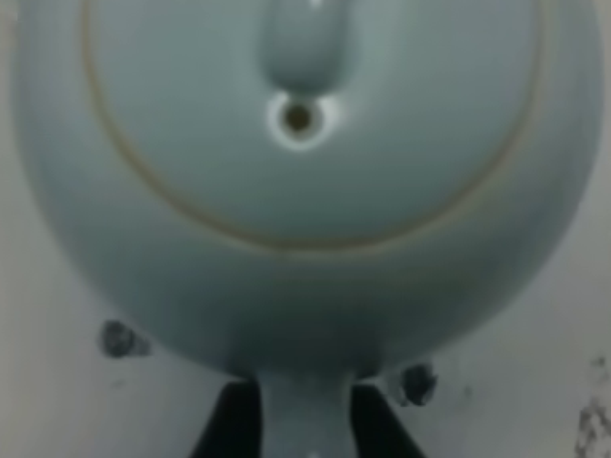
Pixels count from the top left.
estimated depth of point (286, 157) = 16.3 cm
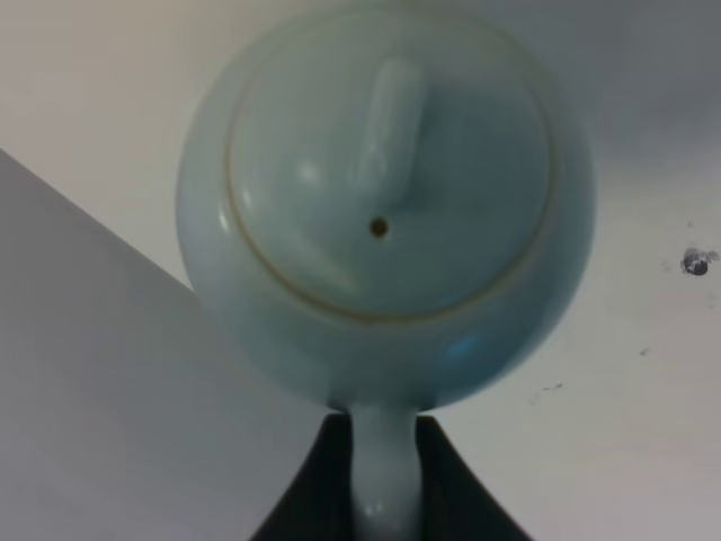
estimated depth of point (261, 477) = 40.3 cm
